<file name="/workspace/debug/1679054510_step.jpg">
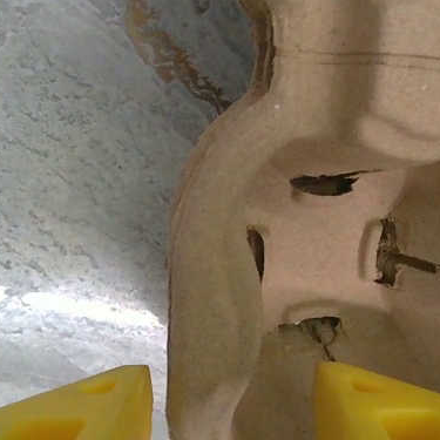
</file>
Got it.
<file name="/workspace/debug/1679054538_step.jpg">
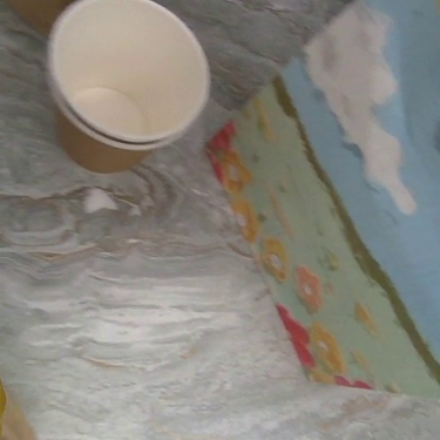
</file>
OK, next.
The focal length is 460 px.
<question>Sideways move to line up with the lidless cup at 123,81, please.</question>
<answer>76 mm left, approximately.</answer>
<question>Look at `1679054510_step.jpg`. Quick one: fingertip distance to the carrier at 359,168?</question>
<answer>Estimated at 57 mm.</answer>
